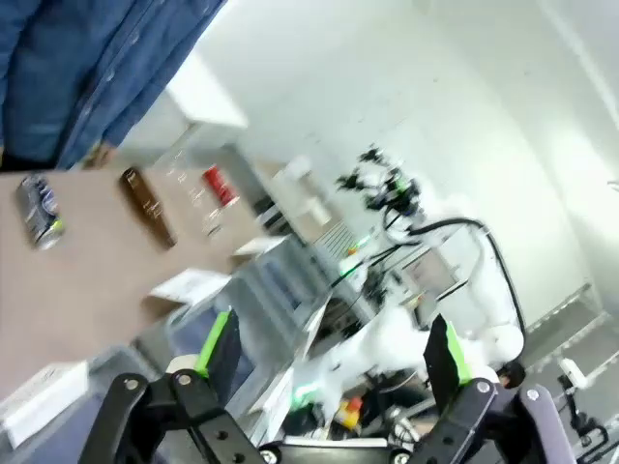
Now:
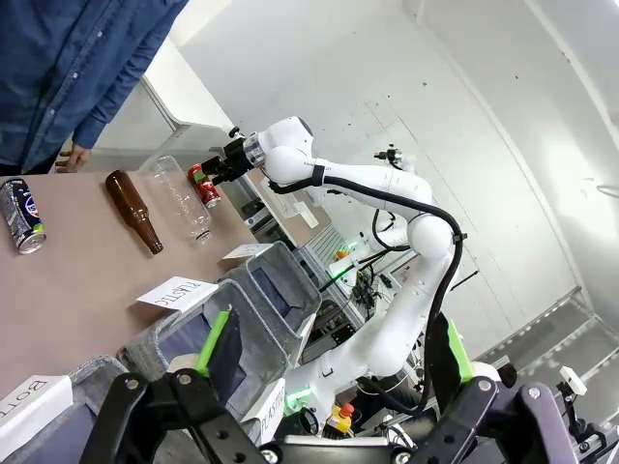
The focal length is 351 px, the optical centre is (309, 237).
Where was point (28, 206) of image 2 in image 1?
[44, 203]
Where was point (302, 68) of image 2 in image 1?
[313, 64]
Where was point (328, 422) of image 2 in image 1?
[335, 418]
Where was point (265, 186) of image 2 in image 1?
[277, 182]
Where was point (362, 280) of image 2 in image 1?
[371, 277]
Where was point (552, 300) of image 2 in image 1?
[562, 297]
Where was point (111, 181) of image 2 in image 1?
[127, 177]
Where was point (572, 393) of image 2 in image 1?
[571, 386]
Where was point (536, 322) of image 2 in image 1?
[545, 319]
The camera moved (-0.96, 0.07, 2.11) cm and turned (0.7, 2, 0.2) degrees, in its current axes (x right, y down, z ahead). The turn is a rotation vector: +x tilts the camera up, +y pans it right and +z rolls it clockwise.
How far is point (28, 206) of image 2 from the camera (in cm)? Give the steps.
Match in image 1: (44, 203)
Lens distortion: too large to triangulate
Depth ≈ 41.0 cm
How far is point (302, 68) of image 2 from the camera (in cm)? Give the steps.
Match in image 1: (313, 64)
Lens distortion: too large to triangulate
Depth ≈ 308.0 cm
